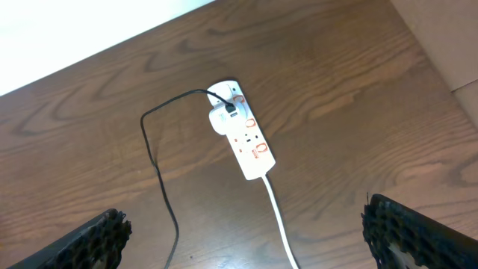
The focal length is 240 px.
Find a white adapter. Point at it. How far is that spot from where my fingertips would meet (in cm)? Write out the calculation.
Where the fingertips would meet: pixel (236, 222), depth ≈ 9.5 cm
White adapter: pixel (234, 123), depth ≈ 45.2 cm
Ahead = object depth - fingertip depth = 45.2 - 9.5 = 35.7 cm
Right of the fingertips ≈ -0.3 cm
Down from the fingertips ≈ -5.3 cm
Distance = √(ahead² + right² + down²) = √(35.7² + (-0.3)² + (-5.3)²) = 36.1 cm
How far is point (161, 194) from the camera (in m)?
0.50
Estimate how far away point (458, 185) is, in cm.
44.6
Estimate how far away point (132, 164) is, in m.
0.51
